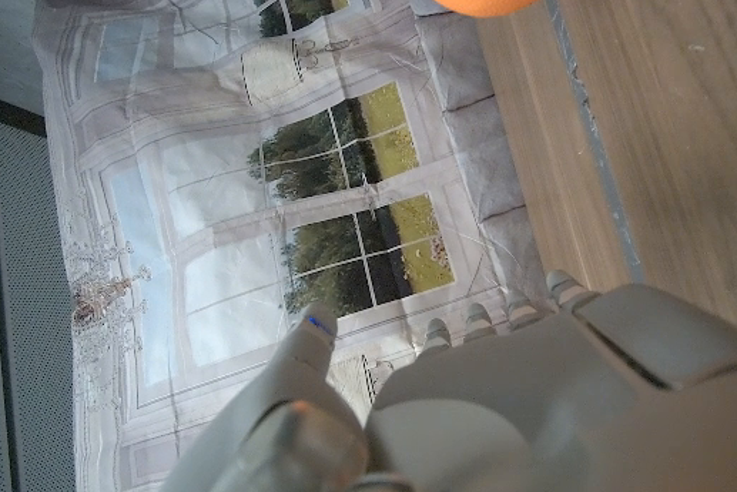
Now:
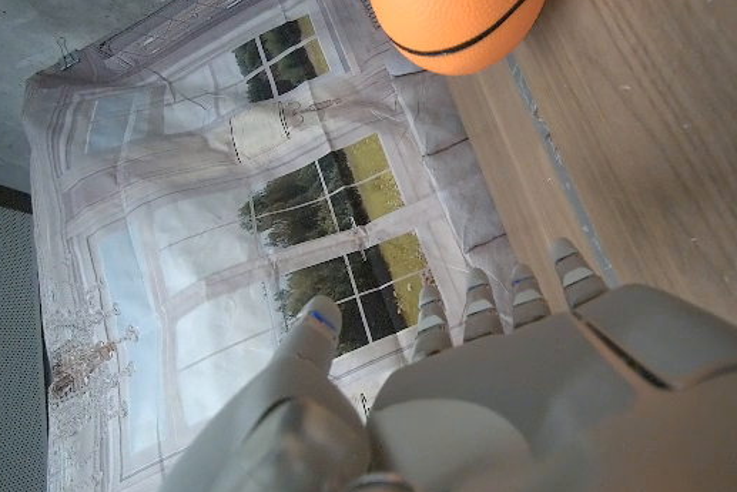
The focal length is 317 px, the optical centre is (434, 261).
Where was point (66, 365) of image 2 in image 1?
[85, 296]
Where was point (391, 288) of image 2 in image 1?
[399, 253]
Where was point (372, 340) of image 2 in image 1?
[377, 303]
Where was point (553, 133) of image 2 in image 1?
[593, 99]
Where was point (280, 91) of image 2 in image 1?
[294, 27]
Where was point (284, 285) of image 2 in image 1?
[291, 240]
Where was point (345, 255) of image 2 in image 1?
[354, 214]
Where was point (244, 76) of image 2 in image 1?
[257, 6]
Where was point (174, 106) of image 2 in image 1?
[184, 36]
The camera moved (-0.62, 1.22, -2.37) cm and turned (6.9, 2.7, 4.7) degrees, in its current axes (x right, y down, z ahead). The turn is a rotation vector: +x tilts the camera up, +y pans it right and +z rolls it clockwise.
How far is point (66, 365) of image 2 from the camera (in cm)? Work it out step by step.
In image 1: (85, 296)
Lens distortion: small, but non-square pixels can throw off triangulation
Depth by eye ~ 55.4 cm
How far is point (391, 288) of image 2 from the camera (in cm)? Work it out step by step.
In image 1: (399, 253)
Lens distortion: small
Corrected for the turn = (399, 253) rotated by (-6.9, -2.7, -4.7) degrees = (385, 295)
Shift in y = 295 - 288 = 7 px, too small to triangulate
Depth by eye ~ 51.6 cm
